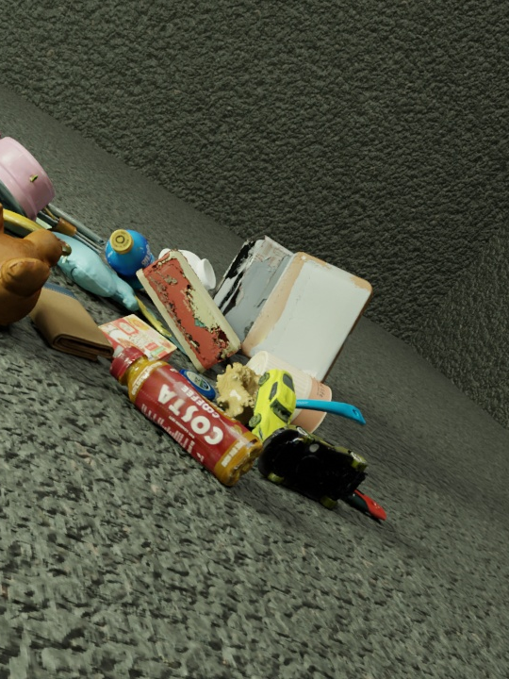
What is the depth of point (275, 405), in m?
0.985
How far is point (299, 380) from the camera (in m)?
1.149
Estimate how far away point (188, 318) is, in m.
1.166
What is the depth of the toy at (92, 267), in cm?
119.9
